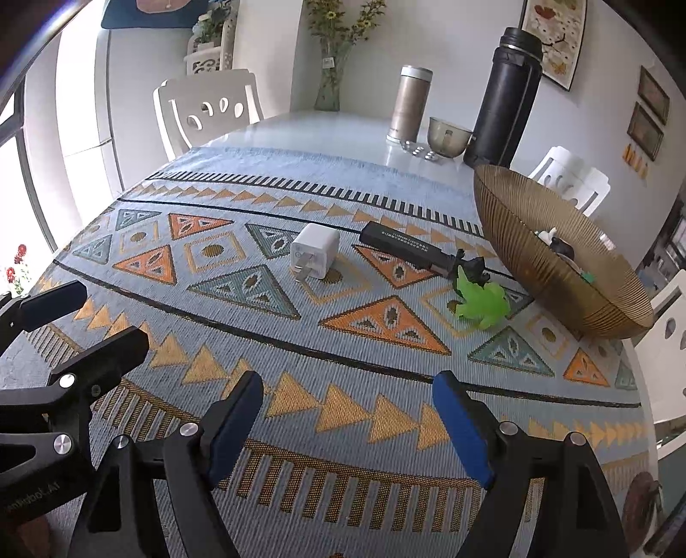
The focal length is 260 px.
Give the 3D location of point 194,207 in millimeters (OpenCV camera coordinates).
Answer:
(-160, -102, 233)

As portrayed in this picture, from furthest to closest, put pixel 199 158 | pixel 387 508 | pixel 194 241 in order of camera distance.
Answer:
1. pixel 199 158
2. pixel 194 241
3. pixel 387 508

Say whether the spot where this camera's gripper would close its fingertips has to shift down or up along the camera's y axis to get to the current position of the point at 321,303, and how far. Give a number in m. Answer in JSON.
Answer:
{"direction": "up", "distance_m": 0.037}

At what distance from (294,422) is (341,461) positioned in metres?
0.030

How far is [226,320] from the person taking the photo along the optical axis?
153mm

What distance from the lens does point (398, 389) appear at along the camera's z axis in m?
0.139

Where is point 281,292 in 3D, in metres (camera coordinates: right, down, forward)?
(-0.043, -0.008, 0.174)

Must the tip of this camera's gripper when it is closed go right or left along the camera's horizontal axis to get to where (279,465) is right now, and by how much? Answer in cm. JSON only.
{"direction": "left", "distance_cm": 3.2}

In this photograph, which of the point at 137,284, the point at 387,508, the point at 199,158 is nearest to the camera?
the point at 387,508

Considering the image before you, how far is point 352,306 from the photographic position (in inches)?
6.84

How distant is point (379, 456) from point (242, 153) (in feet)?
1.422

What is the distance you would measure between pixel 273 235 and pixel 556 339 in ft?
0.883

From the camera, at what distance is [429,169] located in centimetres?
39.8

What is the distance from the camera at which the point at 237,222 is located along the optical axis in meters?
0.221

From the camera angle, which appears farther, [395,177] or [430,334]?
[395,177]

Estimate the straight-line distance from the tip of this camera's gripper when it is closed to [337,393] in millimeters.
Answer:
12

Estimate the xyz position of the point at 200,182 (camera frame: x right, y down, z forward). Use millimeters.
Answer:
(-186, -156, 274)

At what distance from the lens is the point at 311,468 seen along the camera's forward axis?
0.106 m

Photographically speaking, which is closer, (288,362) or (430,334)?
(288,362)

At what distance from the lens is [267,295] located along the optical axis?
170mm

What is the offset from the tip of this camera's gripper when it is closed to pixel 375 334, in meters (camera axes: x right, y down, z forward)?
(0.017, -0.018, 0.032)

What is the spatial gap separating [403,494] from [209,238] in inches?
9.14

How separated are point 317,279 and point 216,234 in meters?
0.105

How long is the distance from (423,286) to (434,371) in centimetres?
7.3

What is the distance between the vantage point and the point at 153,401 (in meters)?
0.110

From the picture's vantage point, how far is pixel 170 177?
0.279m

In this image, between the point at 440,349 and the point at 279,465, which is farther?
the point at 440,349
